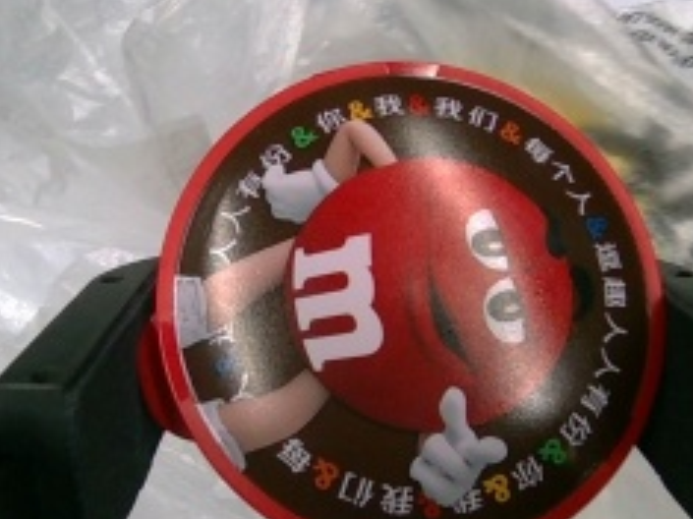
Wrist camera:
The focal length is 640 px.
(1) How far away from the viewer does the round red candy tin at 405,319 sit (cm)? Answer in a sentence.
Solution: From the viewpoint of this photo, the round red candy tin at 405,319 is 8.2cm away.
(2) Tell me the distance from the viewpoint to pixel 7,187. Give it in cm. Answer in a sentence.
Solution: Along the camera's viewing axis, pixel 7,187 is 20.4cm out.
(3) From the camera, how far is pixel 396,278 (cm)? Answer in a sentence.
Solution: Pixel 396,278 is at a depth of 8.3cm.
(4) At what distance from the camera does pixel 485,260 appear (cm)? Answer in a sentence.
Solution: In camera coordinates, pixel 485,260 has a depth of 8.4cm.
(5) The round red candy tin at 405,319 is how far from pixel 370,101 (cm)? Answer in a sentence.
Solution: The direct distance between pixel 370,101 and the round red candy tin at 405,319 works out to 2.9cm.
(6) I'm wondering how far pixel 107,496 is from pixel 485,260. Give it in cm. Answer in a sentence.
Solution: The distance from pixel 485,260 to pixel 107,496 is 5.4cm.
